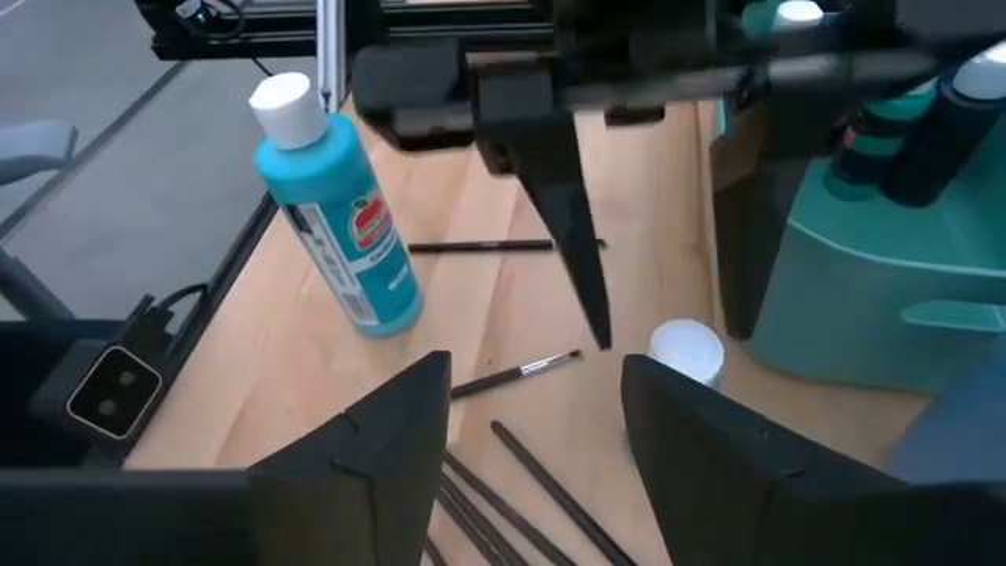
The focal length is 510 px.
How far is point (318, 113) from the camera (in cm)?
22.3
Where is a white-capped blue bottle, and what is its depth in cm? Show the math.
Location: (312, 162)
Endpoints: (293, 225), (376, 183)
Span in the image = √((376 − 293)² + (225 − 183)²) = 93 px
Actual span ≈ 4.5 cm
Distance from the camera = focal length × actual span ÷ span in the image = 510 × 4.5 ÷ 93 = 24.7 cm
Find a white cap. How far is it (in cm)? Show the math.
Location: (285, 102)
Endpoints: (272, 77), (306, 144)
Span in the image = √((306 − 272)² + (144 − 77)²) = 75 px
Actual span ≈ 3.1 cm
Distance from the camera = focal length × actual span ÷ span in the image = 510 × 3.1 ÷ 75 = 21.1 cm
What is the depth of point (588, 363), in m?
0.300
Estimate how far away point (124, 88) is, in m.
2.319
